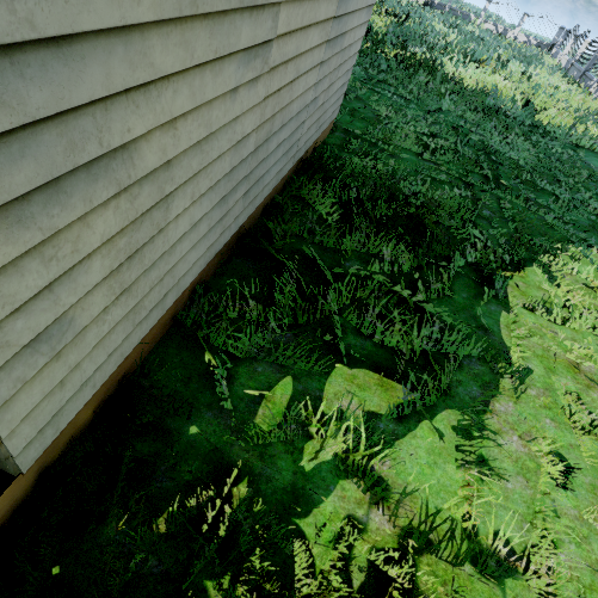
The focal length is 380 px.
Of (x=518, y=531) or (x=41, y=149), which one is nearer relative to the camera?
(x=41, y=149)

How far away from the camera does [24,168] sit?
4.52ft

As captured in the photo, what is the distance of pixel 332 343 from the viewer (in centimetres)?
419

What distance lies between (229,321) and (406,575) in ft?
8.53

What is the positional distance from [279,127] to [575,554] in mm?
4947

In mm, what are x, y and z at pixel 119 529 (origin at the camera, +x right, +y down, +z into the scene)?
(-1149, 1471, 2474)

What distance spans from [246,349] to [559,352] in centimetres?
422

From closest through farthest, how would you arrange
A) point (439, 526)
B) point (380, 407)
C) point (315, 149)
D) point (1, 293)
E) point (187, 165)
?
point (1, 293) < point (187, 165) < point (439, 526) < point (380, 407) < point (315, 149)

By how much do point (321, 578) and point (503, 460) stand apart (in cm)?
214

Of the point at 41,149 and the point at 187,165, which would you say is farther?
the point at 187,165

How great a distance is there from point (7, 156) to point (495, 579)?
13.3 feet

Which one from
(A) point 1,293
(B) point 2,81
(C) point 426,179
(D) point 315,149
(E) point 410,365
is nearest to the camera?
(B) point 2,81

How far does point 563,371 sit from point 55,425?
5498 millimetres

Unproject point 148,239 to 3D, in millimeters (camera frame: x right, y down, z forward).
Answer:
(-1000, -398, 2503)

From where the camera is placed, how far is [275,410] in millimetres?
3474

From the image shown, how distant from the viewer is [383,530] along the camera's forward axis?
3.05 metres

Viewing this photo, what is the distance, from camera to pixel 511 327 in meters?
5.25

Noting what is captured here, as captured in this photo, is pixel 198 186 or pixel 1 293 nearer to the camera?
pixel 1 293

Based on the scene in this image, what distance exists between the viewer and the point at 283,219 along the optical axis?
18.2 ft

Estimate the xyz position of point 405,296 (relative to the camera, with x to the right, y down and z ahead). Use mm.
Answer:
(1401, -37, 5087)

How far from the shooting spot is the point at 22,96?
1.24m

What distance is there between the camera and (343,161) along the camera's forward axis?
292 inches

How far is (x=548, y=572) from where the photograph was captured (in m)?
3.11
